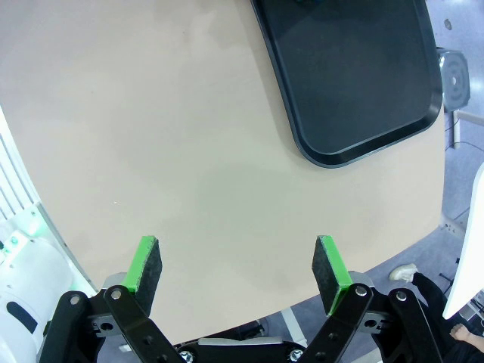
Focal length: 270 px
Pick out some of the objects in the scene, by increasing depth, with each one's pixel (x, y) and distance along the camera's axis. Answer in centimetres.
- black tray: [357, 79], 30.1 cm
- white shoe: [405, 273], 171.5 cm

